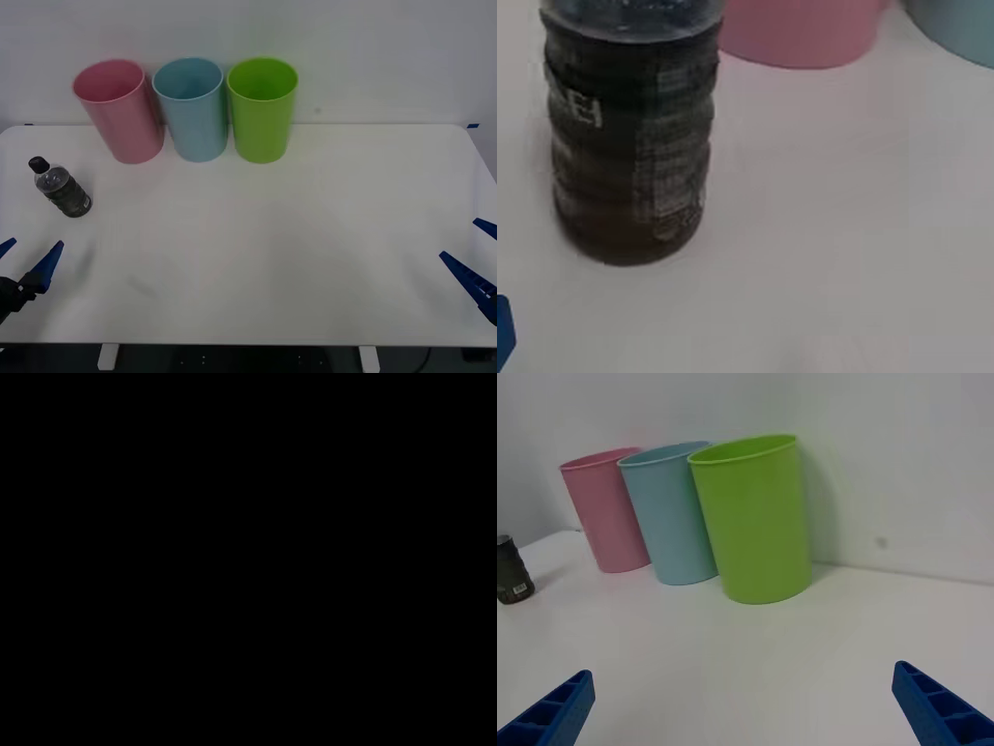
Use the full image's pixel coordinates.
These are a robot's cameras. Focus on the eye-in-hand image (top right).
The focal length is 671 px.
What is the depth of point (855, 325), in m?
0.288
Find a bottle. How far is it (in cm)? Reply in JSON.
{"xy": [630, 50], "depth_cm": 23.1}
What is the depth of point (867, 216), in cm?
34.8
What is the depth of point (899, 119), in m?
0.426
